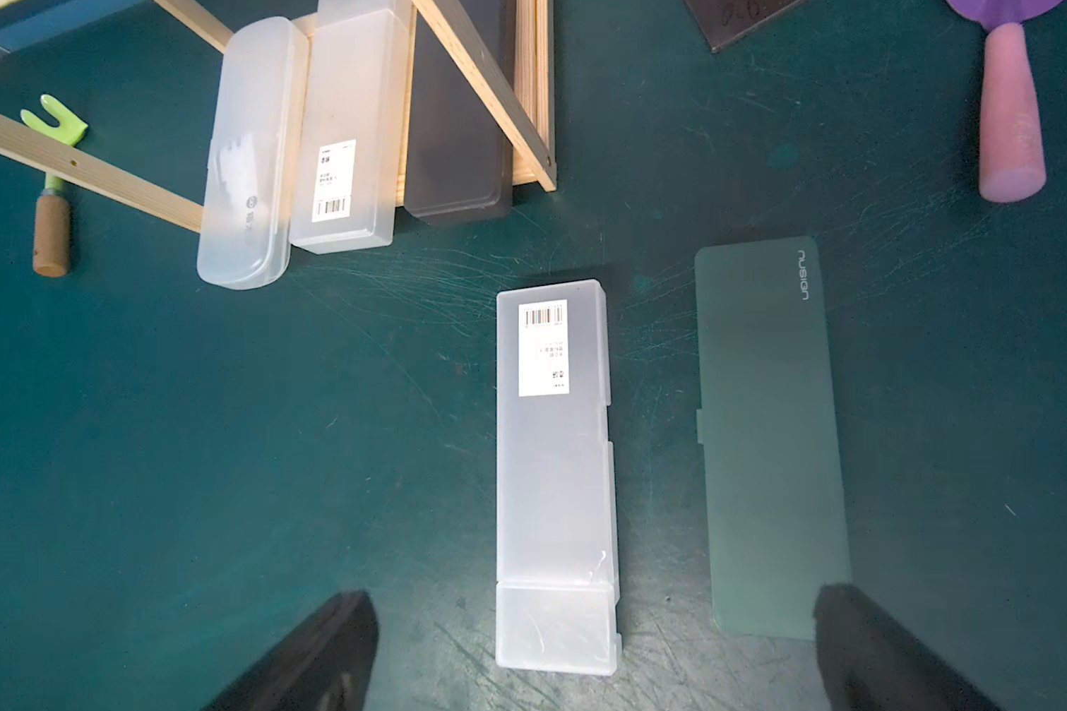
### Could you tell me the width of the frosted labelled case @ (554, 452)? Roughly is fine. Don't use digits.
Seven centimetres

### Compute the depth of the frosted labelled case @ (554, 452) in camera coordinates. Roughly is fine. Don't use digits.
Twenty-nine centimetres

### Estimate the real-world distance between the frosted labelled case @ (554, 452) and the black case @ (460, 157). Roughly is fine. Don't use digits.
Nineteen centimetres

